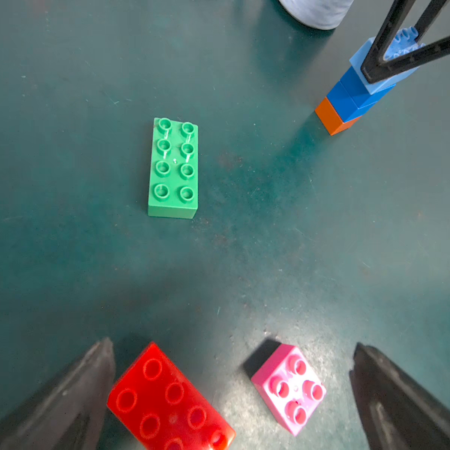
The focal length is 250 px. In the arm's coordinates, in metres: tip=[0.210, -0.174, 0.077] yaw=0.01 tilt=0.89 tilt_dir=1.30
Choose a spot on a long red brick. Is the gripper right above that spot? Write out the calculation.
Long red brick: pixel (168, 405)
Spot straight below the gripper: (199, 348)
Offset right in the image ≈ -0.017 m
Offset up in the image ≈ -0.022 m
Image right, in the arm's axes = (cos(yaw), sin(yaw)) = (cos(0.01), sin(0.01)) = (1.000, 0.010)
Image up, in the arm's axes = (-sin(yaw), cos(yaw)) = (-0.010, 1.000)
Move = offset right · image right + offset up · image up = -0.017 · (1.000, 0.010) + (-0.022) · (-0.010, 1.000) = (-0.017, -0.022) m
Target = tip + move = (0.210, -0.174) + (-0.017, -0.022) = (0.193, -0.196) m
Distance to move = √((-0.017)² + (-0.022)²) = 0.028 m
Lined up (within 0.02 m)? 0.028 ≥ 0.02, so no
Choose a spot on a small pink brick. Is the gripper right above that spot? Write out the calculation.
Small pink brick: pixel (290, 386)
Spot straight below the gripper: (199, 348)
Offset right in the image ≈ 0.049 m
Offset up in the image ≈ -0.017 m
Image right, in the arm's axes = (cos(yaw), sin(yaw)) = (cos(0.01), sin(0.01)) = (1.000, 0.010)
Image up, in the arm's axes = (-sin(yaw), cos(yaw)) = (-0.010, 1.000)
Move = offset right · image right + offset up · image up = 0.049 · (1.000, 0.010) + (-0.017) · (-0.010, 1.000) = (0.049, -0.017) m
Target = tip + move = (0.210, -0.174) + (0.049, -0.017) = (0.259, -0.191) m
Distance to move = √(0.049² + (-0.017)²) = 0.052 m
Lined up (within 0.02 m)? 0.052 ≥ 0.02, so no
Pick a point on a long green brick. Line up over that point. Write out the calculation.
Long green brick: pixel (173, 169)
Spot straight below the gripper: (199, 348)
Offset right in the image ≈ -0.026 m
Offset up in the image ≈ 0.104 m
Image right, in the arm's axes = (cos(yaw), sin(yaw)) = (cos(0.01), sin(0.01)) = (1.000, 0.010)
Image up, in the arm's axes = (-sin(yaw), cos(yaw)) = (-0.010, 1.000)
Move = offset right · image right + offset up · image up = -0.026 · (1.000, 0.010) + 0.104 · (-0.010, 1.000) = (-0.027, 0.104) m
Target = tip + move = (0.210, -0.174) + (-0.027, 0.104) = (0.183, -0.070) m
Distance to move = √((-0.027)² + 0.104²) = 0.107 m
Lined up already (within 0.02 m)? 0.107 ≥ 0.02, so no
